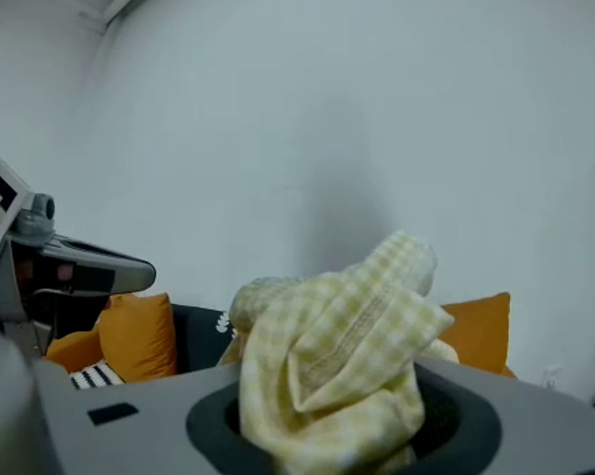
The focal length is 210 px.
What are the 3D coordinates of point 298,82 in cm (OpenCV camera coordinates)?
(-1.7, -43.1, 51.1)

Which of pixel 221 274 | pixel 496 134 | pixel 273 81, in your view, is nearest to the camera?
pixel 496 134

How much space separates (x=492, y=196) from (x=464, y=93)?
0.273m

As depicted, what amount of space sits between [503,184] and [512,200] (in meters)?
0.046

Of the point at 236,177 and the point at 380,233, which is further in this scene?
the point at 236,177

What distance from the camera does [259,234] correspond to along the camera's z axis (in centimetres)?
59.2

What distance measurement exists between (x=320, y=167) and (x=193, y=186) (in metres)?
0.436

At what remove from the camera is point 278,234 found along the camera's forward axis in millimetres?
568

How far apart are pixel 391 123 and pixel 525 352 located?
29.63 inches

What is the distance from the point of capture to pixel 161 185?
74.6 centimetres

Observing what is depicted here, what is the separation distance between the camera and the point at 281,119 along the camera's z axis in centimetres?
53.9

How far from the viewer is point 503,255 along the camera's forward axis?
0.340 meters

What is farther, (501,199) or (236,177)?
(236,177)

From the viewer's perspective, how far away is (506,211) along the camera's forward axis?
0.330 meters

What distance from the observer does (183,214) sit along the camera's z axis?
709 millimetres

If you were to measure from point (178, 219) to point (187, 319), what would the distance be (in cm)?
34.0

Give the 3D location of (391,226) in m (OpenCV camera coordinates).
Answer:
(0.218, -0.027, 0.450)

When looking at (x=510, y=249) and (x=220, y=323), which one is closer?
(x=510, y=249)

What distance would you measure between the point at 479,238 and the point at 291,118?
575 mm

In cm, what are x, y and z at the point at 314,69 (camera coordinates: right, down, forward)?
(2.4, -46.8, 48.9)

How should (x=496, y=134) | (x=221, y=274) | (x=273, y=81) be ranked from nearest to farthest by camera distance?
(x=496, y=134) → (x=273, y=81) → (x=221, y=274)

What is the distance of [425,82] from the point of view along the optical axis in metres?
0.380

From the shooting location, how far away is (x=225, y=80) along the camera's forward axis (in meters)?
0.605
